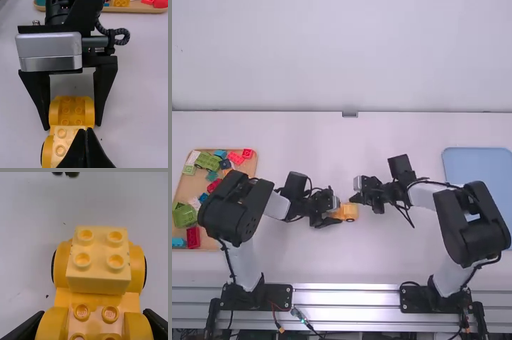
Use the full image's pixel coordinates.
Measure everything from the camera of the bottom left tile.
### Is the yellow car seen at x=133, y=301 leftwards compared to the claw?
no

### lateral offset of the pale yellow block seen at x=98, y=284 from the gripper fingers? Don't use digits.
right: two millimetres

### What's the distance from my viewpoint to the pale yellow block seen at x=98, y=284? Don't use digits.
seventy-seven millimetres

### Please tell me how far I should go up or down in the tool frame to center on the yellow car seen at x=133, y=301. Don't use digits.
up: fourteen millimetres

